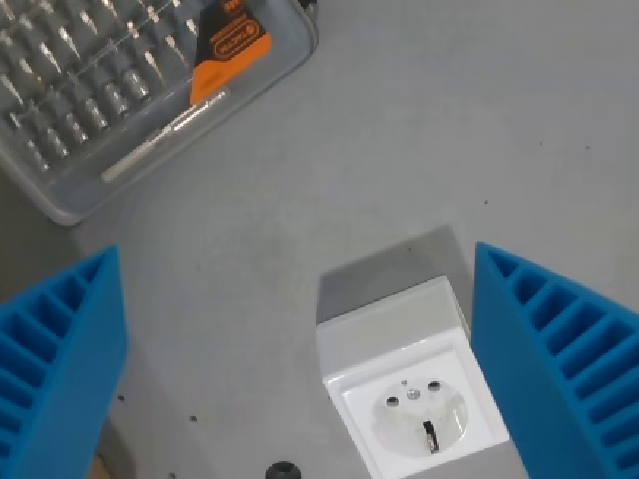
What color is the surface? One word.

Grey

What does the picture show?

A blue two-fingered gripper is above a grey surface with a white power socket and a clear case of tool bits.

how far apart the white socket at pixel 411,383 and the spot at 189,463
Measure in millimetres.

My estimate is 131 millimetres.

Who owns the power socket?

Can't tell from the photo.

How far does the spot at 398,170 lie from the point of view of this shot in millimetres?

Roughly 372 millimetres.

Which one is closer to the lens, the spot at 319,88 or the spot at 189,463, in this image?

The spot at 319,88 is in front.

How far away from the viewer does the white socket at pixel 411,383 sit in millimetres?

Somewhere near 370 millimetres.

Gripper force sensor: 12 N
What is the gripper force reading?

12 N

